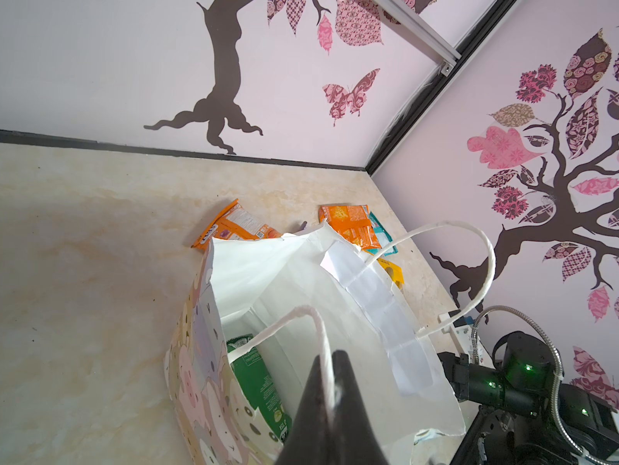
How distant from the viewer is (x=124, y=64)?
0.441 meters

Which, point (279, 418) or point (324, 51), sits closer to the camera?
point (279, 418)

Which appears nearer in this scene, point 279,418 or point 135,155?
point 279,418

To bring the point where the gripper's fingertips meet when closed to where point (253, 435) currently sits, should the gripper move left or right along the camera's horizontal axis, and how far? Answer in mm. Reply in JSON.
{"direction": "left", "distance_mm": 37}

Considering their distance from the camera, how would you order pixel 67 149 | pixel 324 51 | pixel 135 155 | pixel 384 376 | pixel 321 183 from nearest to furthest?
pixel 384 376, pixel 67 149, pixel 135 155, pixel 324 51, pixel 321 183

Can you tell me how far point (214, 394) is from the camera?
0.615ft

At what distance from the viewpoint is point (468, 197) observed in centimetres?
76.0

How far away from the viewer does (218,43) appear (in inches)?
18.71

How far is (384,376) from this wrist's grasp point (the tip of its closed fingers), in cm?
18.6

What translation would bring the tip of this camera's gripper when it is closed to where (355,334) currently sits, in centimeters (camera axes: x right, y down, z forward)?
(4.3, 5.2, 17.8)

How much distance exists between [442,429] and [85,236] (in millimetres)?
487

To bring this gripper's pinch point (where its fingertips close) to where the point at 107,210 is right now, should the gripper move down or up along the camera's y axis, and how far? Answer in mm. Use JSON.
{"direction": "up", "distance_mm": 81}

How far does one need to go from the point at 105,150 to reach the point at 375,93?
2.180 feet

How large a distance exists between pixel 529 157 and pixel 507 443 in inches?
24.23

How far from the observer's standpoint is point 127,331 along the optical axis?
14.17 inches

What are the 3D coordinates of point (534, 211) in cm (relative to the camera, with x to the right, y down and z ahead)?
(60.3, -5.3, 64.6)

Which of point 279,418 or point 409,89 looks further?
point 409,89

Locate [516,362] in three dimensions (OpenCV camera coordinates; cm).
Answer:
(32.3, 18.8, 38.7)

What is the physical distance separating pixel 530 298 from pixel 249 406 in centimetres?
83.5

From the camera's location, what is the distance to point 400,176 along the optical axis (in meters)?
0.919

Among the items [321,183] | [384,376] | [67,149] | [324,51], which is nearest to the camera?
[384,376]

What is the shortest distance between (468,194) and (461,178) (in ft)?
0.164

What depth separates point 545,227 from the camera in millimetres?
633

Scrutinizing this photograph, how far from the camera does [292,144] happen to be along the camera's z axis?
2.469ft

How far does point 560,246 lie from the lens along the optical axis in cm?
61.4

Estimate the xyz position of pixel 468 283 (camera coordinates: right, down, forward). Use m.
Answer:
(0.505, 0.148, 0.792)

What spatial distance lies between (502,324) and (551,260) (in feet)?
0.719
